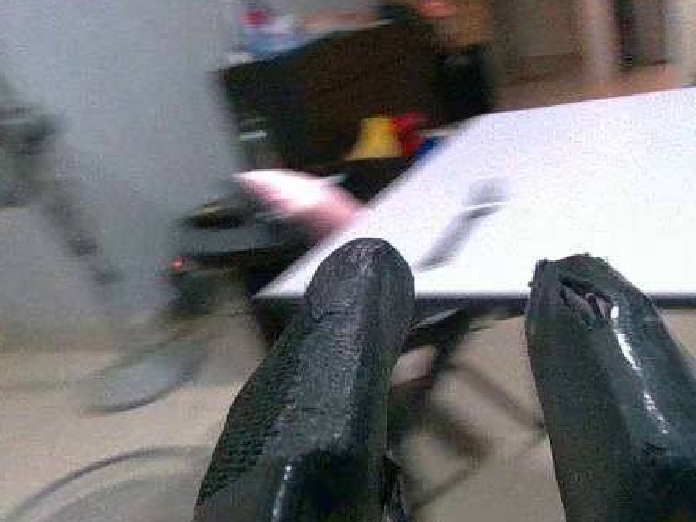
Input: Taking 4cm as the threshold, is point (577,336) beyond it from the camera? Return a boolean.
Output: true
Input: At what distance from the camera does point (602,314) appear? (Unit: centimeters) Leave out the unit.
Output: 7.2
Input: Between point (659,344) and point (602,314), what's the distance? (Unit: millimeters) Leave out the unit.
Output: 7
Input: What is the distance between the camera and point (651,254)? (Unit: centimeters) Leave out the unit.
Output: 49.8
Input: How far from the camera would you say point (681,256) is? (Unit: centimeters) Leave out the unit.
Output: 48.1
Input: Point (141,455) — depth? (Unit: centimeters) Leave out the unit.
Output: 75.9
